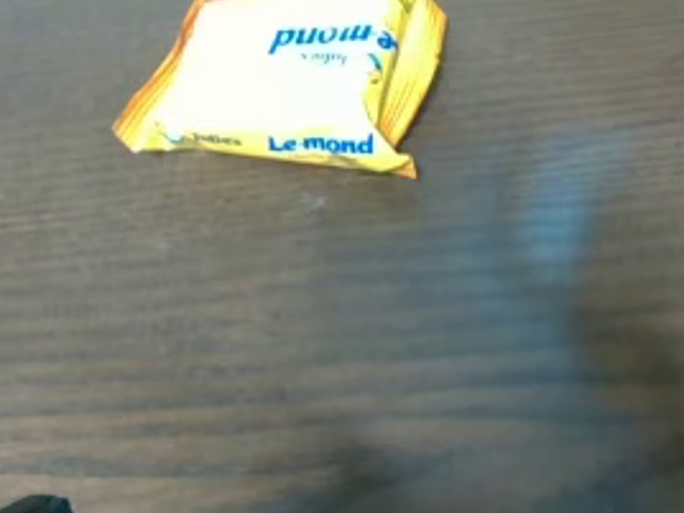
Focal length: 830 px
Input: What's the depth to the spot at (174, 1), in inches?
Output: 10.9in.
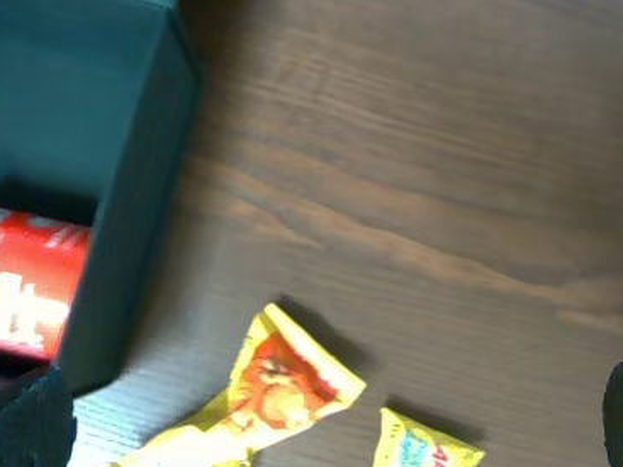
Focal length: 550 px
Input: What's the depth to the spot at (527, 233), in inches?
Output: 12.6in.
